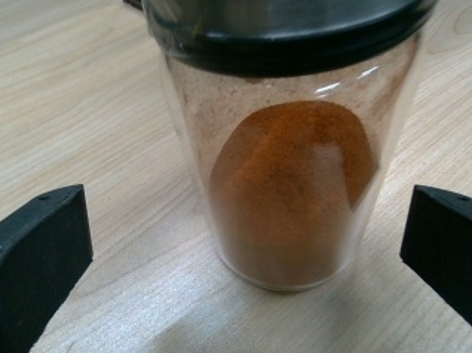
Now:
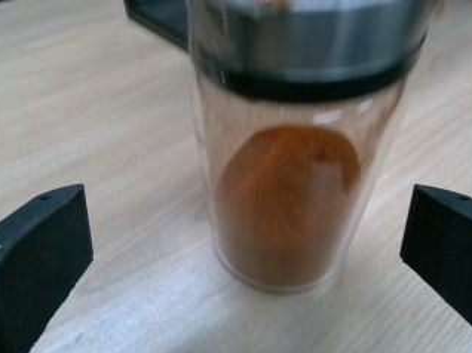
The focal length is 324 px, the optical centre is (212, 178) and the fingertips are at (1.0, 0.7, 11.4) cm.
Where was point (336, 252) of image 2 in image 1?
[345, 247]
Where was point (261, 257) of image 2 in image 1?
[262, 256]
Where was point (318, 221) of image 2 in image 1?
[322, 213]
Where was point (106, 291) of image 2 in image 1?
[98, 295]
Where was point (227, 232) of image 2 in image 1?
[223, 229]
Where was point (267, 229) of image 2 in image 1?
[266, 224]
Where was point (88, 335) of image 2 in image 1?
[80, 344]
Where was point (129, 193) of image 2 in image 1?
[124, 188]
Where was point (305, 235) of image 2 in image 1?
[308, 229]
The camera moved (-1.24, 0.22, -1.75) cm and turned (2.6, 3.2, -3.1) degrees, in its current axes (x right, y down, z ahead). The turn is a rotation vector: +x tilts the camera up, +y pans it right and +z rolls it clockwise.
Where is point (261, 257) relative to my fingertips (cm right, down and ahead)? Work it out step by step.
Same point in image 1: (262, 256)
Lens distortion: small
Without the rotation = (262, 256) rotated by (-2.6, -3.2, 3.1) degrees = (239, 273)
Parallax in x = 239 - 261 = -22 px
Pixels from centre = 239 - 212 = 27 px
Depth = (focal length * move right - pixels from centre * move ahead) / parallax = (324 * (-1.24) - 27 * (-1.75)) / (-22) = (-401.76 - (-47.25)) / (-22) = -354.51 / (-22) = 16.1 cm
Right of the camera = (x - centre x) * depth / focal length = (261 - 212) * 16.1 / 324 = 2.4 cm
Down from the camera = (y - centre y) * depth / focal length = (257 - 178) * 16.1 / 324 = 3.9 cm
From the fingertips = (right, down, depth) - fingertips = (2.4, 3.9, 16.1) - (1.0, 0.7, 11.4) = (1.4, 3.2, 4.7) cm
Would closing now pinch that exact spot? no
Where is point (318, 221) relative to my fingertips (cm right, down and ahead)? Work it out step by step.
Same point in image 1: (322, 213)
Lens distortion: small
Without the rotation = (322, 213) rotated by (-2.6, -3.2, 3.1) degrees = (300, 233)
Parallax in x = 300 - 318 = -18 px
Pixels from centre = 300 - 212 = 88 px
Depth = (focal length * move right - pixels from centre * move ahead) / parallax = (324 * (-1.24) - 88 * (-1.75)) / (-18) = (-401.76 - (-154)) / (-18) = -247.76 / (-18) = 13.8 cm
Right of the camera = (x - centre x) * depth / focal length = (318 - 212) * 13.8 / 324 = 4.5 cm
Down from the camera = (y - centre y) * depth / focal length = (221 - 178) * 13.8 / 324 = 1.8 cm
From the fingertips = (right, down, depth) - fingertips = (4.5, 1.8, 13.8) - (1.0, 0.7, 11.4) = (3.5, 1.1, 2.4) cm
Would closing now pinch that exact spot? no
